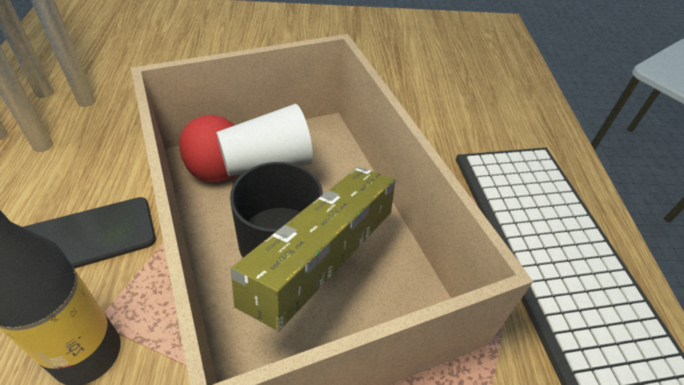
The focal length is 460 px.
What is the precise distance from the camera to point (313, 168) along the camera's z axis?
1.941 feet

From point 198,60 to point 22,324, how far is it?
32.5cm

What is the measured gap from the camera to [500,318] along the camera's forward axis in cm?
40.3

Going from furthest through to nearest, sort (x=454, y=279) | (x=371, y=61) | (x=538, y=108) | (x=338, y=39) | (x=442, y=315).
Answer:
(x=371, y=61)
(x=538, y=108)
(x=338, y=39)
(x=454, y=279)
(x=442, y=315)

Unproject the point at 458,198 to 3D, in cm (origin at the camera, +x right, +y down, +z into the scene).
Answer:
(10.5, 0.5, 41.9)

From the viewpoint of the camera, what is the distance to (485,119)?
0.69 m

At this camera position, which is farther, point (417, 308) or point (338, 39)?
point (338, 39)

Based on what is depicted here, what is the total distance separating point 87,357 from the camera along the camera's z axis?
1.255 ft

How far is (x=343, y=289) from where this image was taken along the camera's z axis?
48.0cm

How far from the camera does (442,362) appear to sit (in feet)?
1.43

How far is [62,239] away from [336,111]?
0.38m

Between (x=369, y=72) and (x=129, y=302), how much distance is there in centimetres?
35.3

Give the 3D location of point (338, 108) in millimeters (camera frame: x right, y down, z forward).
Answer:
(-5, -119, 663)

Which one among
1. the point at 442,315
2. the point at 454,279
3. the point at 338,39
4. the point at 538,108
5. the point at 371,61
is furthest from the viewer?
the point at 371,61

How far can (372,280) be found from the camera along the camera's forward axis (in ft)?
1.60

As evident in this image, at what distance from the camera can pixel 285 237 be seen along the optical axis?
0.36m

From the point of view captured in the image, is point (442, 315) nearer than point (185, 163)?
Yes

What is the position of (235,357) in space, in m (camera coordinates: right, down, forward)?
(-0.098, 0.151, 0.427)

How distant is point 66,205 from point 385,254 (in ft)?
1.21

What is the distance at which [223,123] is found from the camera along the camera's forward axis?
0.53 m

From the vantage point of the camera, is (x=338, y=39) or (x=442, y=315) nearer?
(x=442, y=315)

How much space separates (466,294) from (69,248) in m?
0.41

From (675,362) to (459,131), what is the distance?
36.6 centimetres
